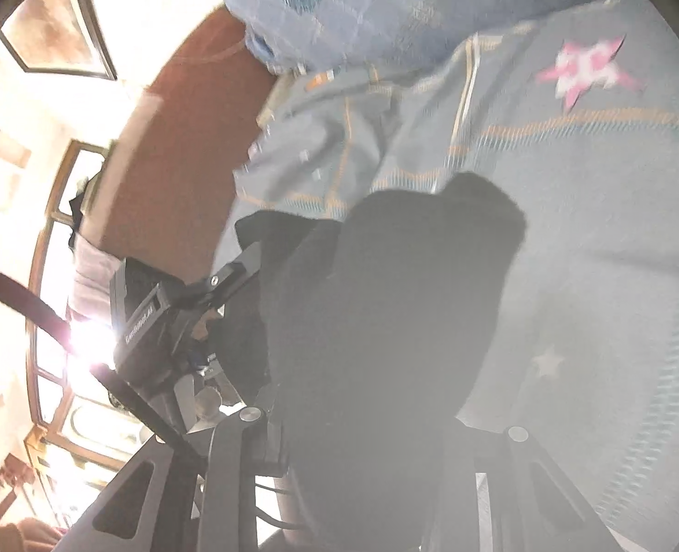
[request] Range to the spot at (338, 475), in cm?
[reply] 6.2 cm
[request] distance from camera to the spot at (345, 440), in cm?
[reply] 6.6 cm
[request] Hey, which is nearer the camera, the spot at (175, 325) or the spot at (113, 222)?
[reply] the spot at (175, 325)
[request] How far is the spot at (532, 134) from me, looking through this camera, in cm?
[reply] 13.5 cm
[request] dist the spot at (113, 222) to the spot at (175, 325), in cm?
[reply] 53.5 cm
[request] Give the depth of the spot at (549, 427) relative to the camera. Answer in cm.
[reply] 8.7 cm
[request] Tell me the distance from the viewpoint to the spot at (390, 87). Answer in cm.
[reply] 34.3 cm
